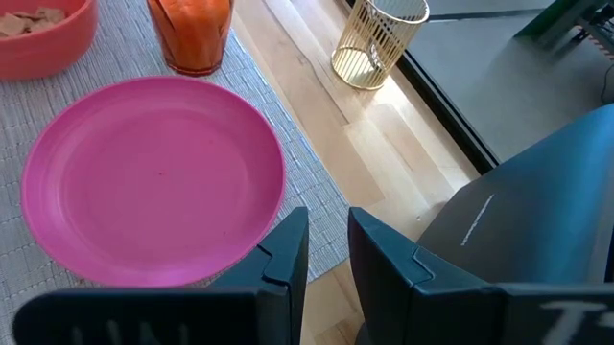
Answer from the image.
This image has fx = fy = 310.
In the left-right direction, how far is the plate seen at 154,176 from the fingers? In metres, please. left 0.141
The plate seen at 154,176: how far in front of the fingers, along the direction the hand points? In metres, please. 0.154
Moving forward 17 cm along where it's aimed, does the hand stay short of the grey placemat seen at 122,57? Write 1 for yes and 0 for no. 1
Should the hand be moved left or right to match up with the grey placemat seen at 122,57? left
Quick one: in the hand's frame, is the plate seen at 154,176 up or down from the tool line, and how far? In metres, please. down 0.042
